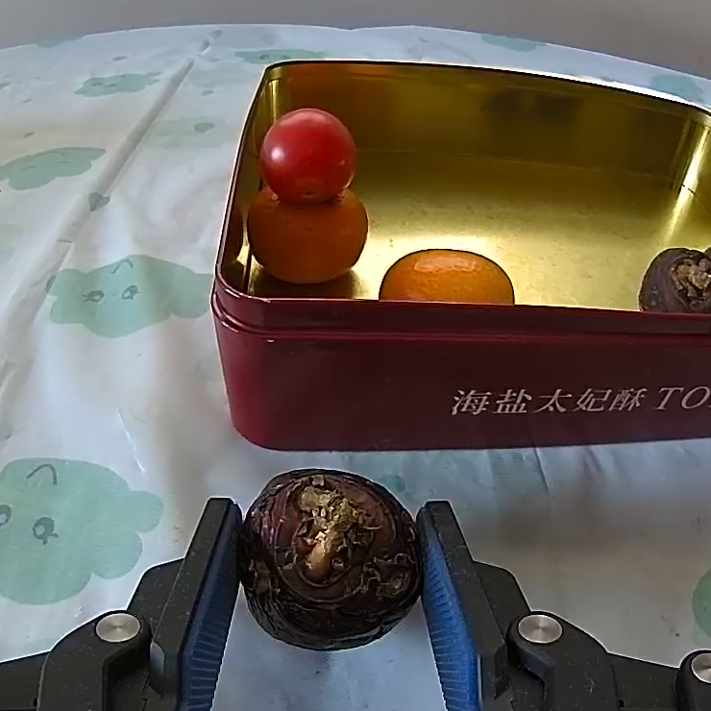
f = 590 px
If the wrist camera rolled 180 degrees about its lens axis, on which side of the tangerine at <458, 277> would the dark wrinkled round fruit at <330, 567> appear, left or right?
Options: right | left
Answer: right
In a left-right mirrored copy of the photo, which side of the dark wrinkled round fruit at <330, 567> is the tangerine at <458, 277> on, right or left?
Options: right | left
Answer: left
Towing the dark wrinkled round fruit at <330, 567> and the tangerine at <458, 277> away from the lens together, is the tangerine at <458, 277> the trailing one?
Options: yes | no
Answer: no
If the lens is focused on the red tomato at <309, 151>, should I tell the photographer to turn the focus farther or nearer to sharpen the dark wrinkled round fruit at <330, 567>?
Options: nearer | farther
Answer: nearer
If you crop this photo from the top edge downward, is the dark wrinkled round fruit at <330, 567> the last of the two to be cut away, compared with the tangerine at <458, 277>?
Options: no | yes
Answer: yes
